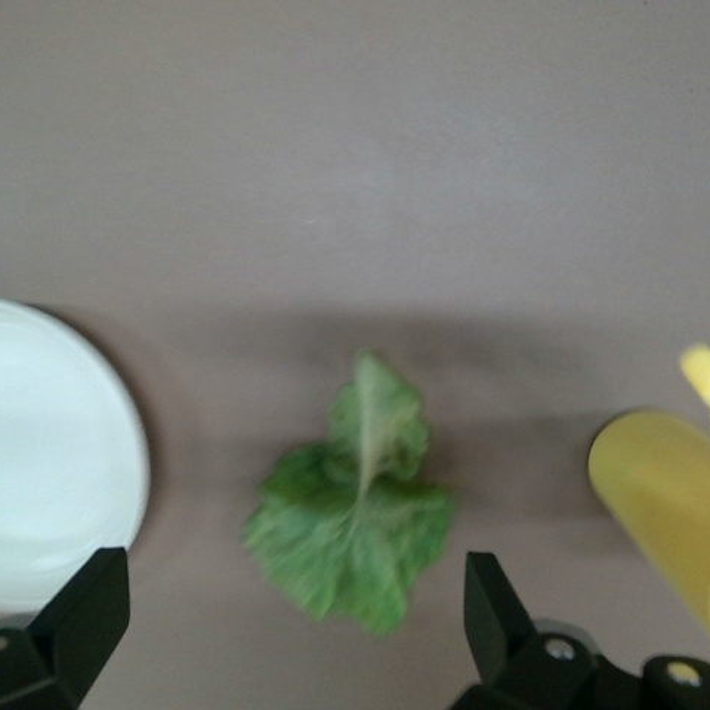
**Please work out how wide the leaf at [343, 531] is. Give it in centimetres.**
About 10.6 centimetres.

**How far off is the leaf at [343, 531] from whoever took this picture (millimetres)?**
About 331 millimetres.

